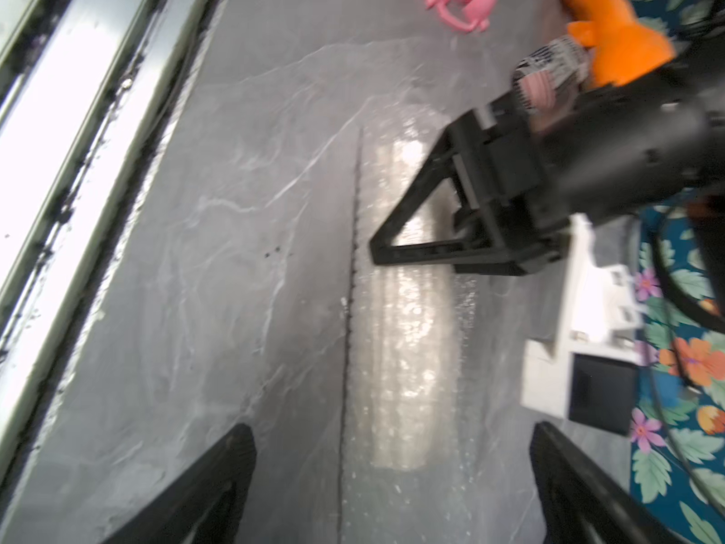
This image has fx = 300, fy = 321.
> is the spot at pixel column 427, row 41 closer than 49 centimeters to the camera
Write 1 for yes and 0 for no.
1
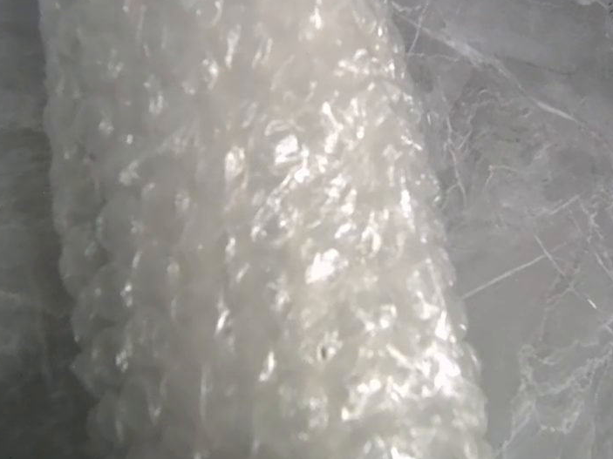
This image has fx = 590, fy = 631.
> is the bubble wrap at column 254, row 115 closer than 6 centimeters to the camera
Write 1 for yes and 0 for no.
0
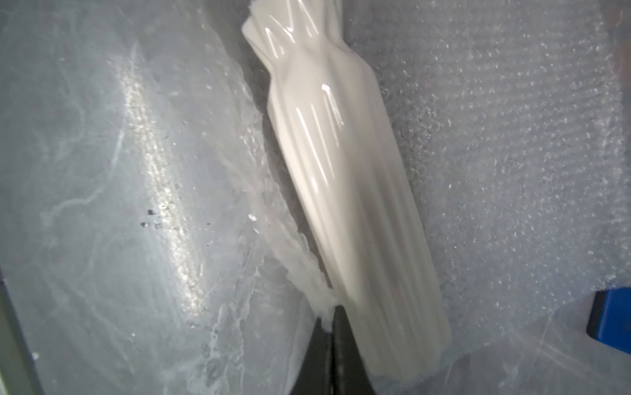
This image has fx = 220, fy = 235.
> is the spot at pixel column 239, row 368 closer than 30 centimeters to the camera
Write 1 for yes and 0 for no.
1
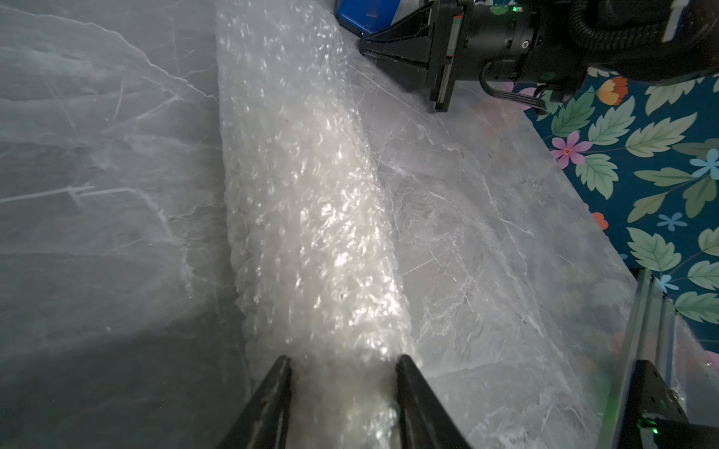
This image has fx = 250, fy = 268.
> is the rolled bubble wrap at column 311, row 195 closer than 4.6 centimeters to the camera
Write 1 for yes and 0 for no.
0
